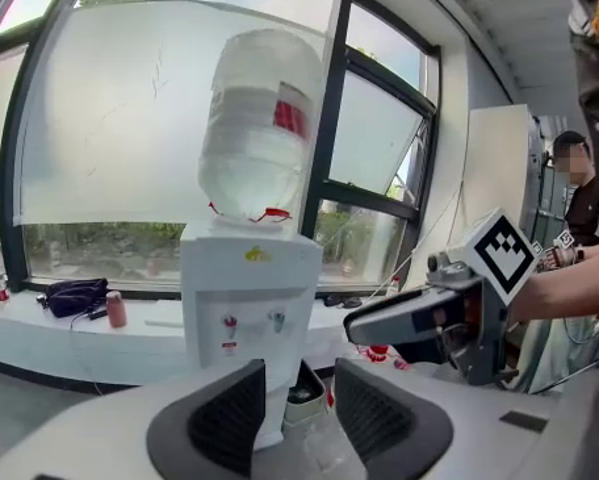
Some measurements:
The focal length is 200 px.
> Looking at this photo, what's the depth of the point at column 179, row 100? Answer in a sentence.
The point at column 179, row 100 lies at roughly 78.3 centimetres from the camera.
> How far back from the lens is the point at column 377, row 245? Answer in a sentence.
The estimated depth of the point at column 377, row 245 from the camera is 148.0 centimetres.
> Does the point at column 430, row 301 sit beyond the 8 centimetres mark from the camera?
Yep.
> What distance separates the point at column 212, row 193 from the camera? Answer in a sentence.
The point at column 212, row 193 has a depth from the camera of 39.7 centimetres.
